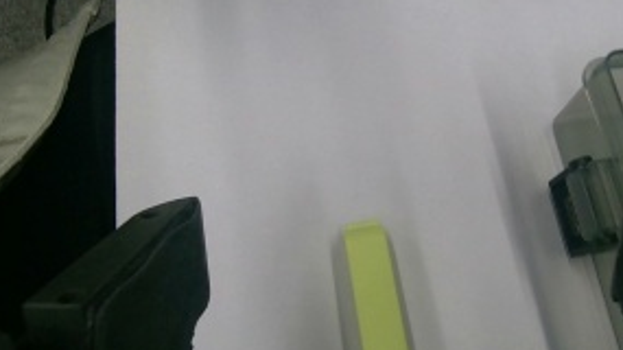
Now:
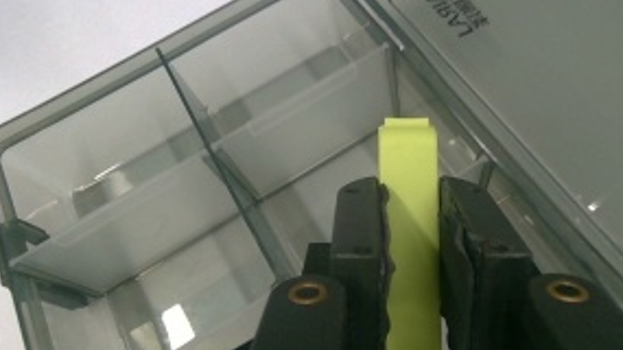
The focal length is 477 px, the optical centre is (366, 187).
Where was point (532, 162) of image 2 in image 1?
out of view
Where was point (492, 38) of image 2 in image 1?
out of view
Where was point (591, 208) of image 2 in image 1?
out of view
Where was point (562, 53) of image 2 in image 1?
out of view
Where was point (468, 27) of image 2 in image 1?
out of view
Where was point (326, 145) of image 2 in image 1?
out of view
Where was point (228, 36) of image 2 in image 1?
out of view
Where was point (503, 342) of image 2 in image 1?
on the gripper
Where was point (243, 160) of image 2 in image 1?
out of view
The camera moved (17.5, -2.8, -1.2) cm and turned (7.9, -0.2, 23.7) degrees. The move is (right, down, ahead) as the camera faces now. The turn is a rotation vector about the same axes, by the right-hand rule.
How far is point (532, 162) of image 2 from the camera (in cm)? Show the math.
Match in image 1: out of view, so can't triangulate
Estimated depth ≈ 16.3 cm
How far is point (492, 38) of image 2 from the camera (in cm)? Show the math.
Match in image 1: out of view, so can't triangulate
Estimated depth ≈ 18.2 cm
